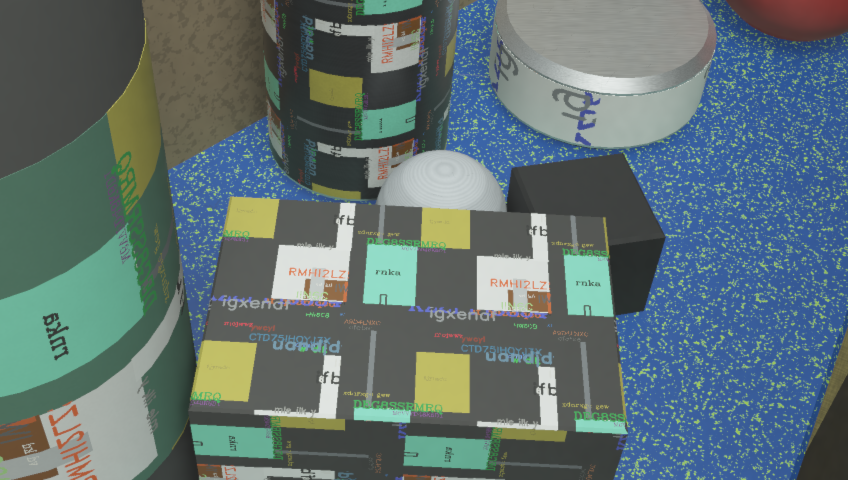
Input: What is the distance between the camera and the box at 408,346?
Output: 0.303 metres
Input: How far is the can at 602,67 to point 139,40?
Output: 0.233 metres
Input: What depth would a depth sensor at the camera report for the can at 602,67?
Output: 0.427 metres
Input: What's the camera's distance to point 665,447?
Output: 0.359 metres
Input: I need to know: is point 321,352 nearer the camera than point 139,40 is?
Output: no
